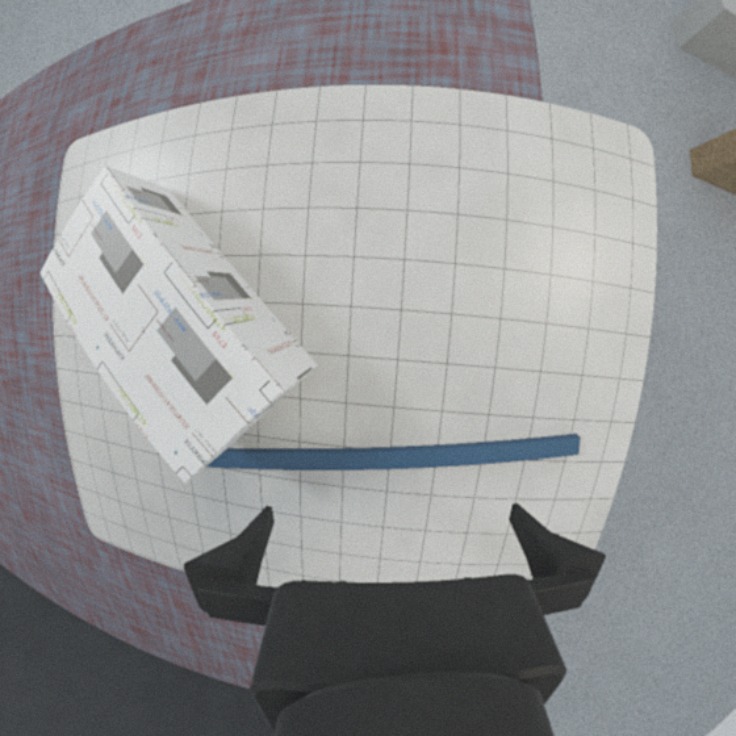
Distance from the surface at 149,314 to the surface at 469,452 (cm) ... 18 centimetres
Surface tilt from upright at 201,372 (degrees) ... 90 deg
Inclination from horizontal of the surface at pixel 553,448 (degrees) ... 0 deg
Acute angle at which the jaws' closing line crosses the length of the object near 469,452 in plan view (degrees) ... 5 deg
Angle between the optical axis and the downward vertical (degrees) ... 13 deg
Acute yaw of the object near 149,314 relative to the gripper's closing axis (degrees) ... 48 deg
